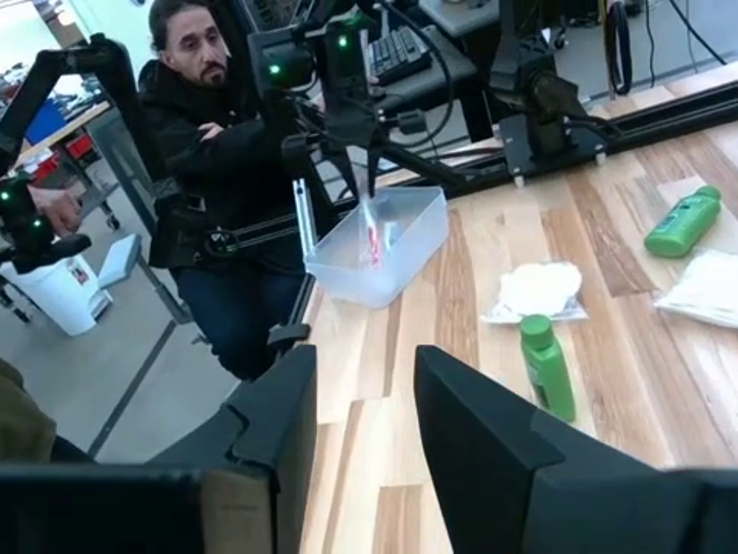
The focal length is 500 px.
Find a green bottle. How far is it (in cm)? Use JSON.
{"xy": [675, 236], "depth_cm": 48.5}
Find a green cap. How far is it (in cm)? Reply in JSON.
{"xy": [535, 323], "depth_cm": 37.5}
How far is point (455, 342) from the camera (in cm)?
53.1
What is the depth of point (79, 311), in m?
3.017
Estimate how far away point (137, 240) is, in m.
1.489
